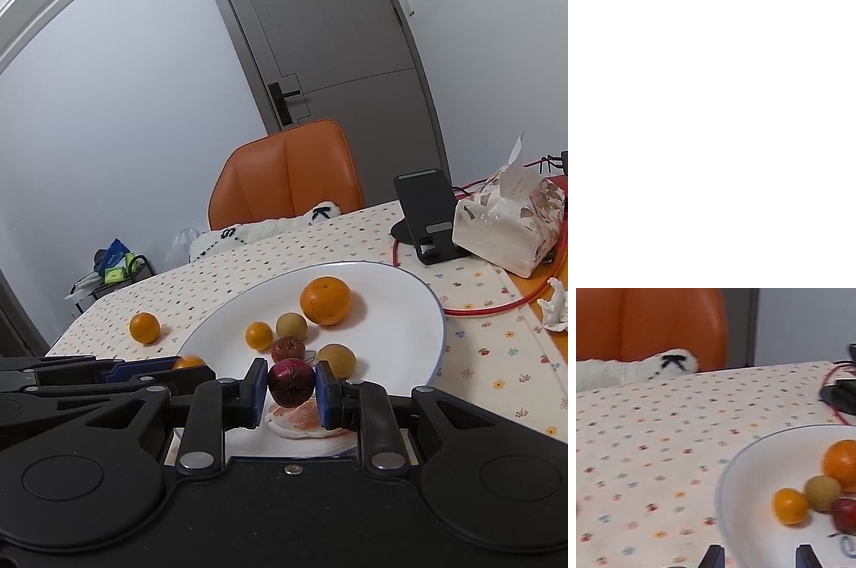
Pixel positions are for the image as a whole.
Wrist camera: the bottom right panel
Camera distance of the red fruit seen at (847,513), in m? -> 0.23 meters
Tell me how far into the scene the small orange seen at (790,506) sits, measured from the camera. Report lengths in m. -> 0.24 meters
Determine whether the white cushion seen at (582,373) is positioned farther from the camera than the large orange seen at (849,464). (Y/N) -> Y
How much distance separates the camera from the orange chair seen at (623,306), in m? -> 0.77 meters
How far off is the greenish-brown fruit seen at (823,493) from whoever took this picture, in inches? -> 10 inches
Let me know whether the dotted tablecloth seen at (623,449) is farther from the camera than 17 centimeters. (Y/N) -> Y
